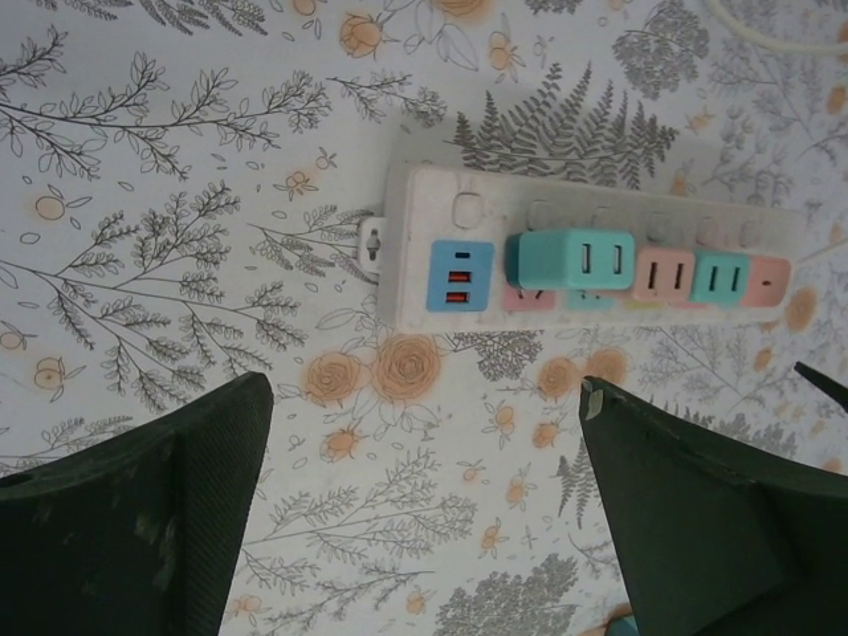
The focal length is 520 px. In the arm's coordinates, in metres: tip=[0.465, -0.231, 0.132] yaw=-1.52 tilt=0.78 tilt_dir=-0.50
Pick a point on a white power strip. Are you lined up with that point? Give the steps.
White power strip: pixel (433, 204)
Where the gripper would land if it went straight down: (313, 309)
Error right in the picture ≈ 0.049 m
Error up in the picture ≈ 0.050 m
Picture right, in the arm's axes = (cos(yaw), sin(yaw)) = (cos(-1.52), sin(-1.52)) = (0.051, -0.999)
Picture up, in the arm's axes = (-sin(yaw), cos(yaw)) = (0.999, 0.051)
Move = error right × picture right + error up × picture up = 0.049 × (0.051, -0.999) + 0.050 × (0.999, 0.051) = (0.052, -0.046) m
Goal = tip + move = (0.465, -0.231) + (0.052, -0.046) = (0.517, -0.277) m
Length of the move = √(0.052² + (-0.046)²) = 0.069 m
Lined up (within 0.02 m)? 0.069 ≥ 0.02, so no
